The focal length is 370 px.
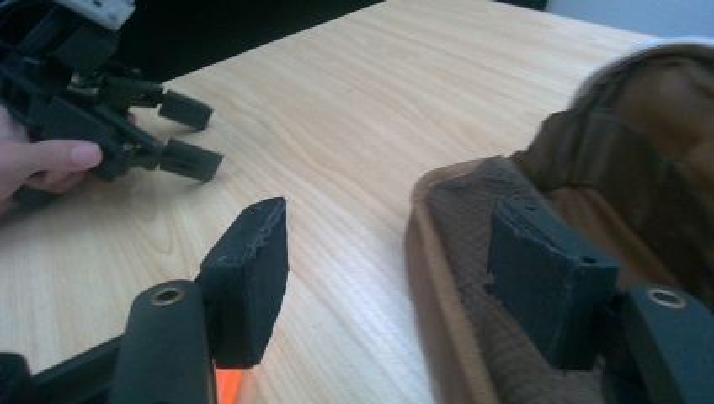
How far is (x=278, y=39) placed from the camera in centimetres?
48.2

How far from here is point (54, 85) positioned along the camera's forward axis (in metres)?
0.224

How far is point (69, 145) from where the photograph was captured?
0.223m

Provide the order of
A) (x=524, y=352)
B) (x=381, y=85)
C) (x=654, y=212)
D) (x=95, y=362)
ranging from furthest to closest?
(x=381, y=85)
(x=654, y=212)
(x=524, y=352)
(x=95, y=362)

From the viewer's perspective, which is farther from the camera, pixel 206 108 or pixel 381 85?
pixel 381 85

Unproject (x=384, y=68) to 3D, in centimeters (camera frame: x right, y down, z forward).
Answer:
(3.1, -14.3, 39.3)

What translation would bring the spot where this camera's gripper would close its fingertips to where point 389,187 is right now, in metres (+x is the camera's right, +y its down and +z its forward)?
(0.015, -0.016, 0.146)

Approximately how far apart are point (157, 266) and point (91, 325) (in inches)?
1.77

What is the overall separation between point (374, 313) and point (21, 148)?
0.239 meters

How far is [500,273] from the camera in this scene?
9.2cm

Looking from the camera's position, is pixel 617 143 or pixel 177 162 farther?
pixel 177 162

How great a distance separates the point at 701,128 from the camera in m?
0.136

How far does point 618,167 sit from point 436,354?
0.131m

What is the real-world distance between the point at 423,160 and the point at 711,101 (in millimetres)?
164

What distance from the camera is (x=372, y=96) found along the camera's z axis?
0.351m

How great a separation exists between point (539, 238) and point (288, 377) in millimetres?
141

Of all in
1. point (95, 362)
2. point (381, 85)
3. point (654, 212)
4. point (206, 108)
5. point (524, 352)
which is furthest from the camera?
point (381, 85)

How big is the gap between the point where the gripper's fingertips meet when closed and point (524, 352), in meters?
0.070

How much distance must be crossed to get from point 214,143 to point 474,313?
0.871 ft

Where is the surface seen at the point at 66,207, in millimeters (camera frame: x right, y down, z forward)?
(-224, 5, 281)

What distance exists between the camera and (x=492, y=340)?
135 mm

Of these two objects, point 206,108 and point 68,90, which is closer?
point 68,90

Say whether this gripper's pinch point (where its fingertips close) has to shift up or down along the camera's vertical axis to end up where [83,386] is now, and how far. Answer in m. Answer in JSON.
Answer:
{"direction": "down", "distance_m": 0.024}

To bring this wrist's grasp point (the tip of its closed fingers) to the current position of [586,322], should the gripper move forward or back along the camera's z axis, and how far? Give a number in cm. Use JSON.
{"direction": "back", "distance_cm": 4.3}

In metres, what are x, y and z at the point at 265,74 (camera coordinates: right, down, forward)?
(-0.103, -0.143, 0.412)

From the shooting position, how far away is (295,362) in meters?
0.178

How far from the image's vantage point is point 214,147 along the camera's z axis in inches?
12.55
